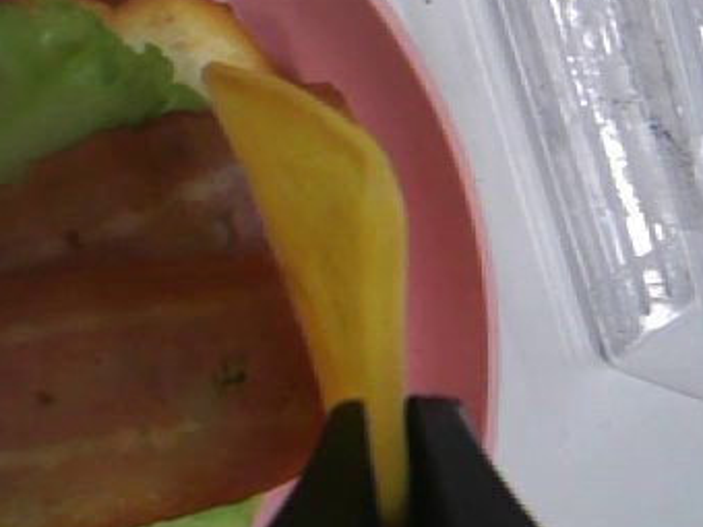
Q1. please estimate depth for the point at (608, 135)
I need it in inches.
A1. 10 inches

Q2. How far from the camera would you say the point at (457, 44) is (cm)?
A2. 25 centimetres

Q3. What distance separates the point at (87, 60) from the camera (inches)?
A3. 6 inches

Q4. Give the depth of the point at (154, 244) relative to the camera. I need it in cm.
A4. 17 centimetres

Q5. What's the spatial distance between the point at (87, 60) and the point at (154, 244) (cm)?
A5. 3 centimetres

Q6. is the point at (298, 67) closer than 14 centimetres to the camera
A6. nope

